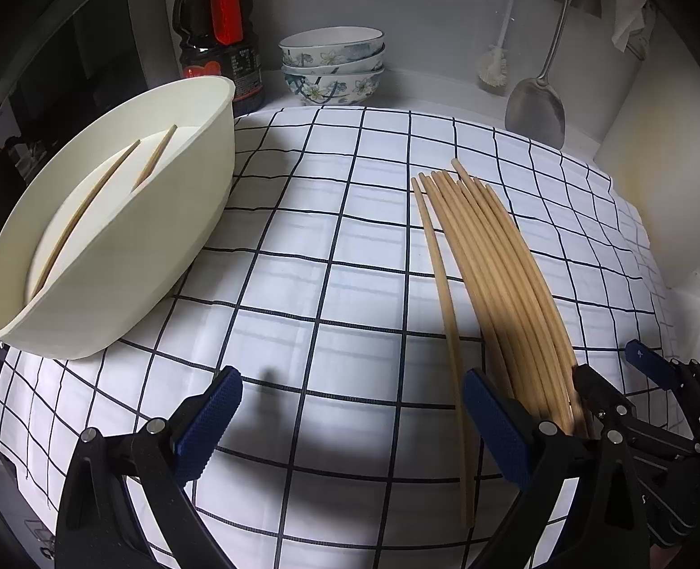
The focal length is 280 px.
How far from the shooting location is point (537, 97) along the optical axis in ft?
0.70

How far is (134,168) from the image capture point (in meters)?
0.19

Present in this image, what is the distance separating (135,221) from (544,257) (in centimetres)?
26.2

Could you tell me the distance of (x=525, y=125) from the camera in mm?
239

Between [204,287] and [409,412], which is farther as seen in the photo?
[204,287]

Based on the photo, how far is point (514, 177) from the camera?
22.6 centimetres

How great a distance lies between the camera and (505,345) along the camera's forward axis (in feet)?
0.46

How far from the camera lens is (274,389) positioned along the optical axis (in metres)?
0.13

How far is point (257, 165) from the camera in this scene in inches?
8.53

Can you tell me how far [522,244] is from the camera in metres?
0.18

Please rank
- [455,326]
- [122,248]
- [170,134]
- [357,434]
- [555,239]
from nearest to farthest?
[122,248] → [357,434] → [455,326] → [555,239] → [170,134]

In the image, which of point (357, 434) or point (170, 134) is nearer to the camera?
point (357, 434)

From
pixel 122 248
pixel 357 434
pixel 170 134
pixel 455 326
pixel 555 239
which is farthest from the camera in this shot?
pixel 170 134

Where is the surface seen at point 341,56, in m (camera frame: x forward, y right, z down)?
(0.200, -0.009, -0.221)

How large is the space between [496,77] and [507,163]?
0.16 metres

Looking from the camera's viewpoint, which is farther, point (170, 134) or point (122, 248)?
point (170, 134)

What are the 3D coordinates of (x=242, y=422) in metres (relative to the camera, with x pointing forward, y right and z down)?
(0.116, -0.053, 0.067)

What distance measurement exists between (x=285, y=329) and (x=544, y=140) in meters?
0.35

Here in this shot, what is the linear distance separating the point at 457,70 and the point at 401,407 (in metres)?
0.41

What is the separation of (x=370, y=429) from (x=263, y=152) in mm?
236

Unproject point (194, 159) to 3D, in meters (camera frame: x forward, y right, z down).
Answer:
(0.111, -0.077, -0.062)

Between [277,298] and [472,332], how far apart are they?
113 millimetres

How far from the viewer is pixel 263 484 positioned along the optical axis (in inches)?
3.96
